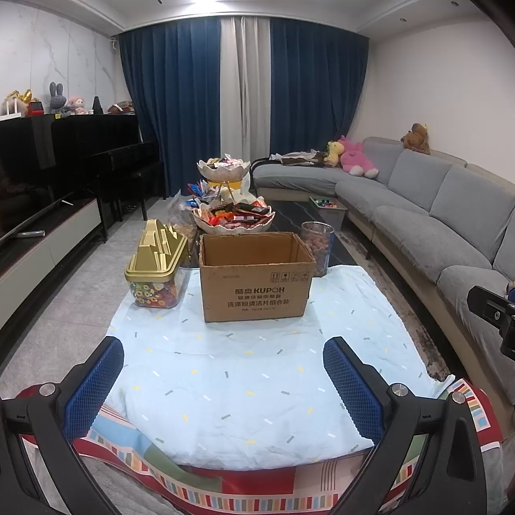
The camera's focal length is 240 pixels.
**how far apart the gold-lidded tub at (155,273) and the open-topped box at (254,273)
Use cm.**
22.4 cm

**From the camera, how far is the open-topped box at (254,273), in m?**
0.474 m

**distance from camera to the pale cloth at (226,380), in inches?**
16.4 in

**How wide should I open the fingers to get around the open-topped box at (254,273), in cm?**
23.1 cm

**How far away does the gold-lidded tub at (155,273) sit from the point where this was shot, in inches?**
21.2 in

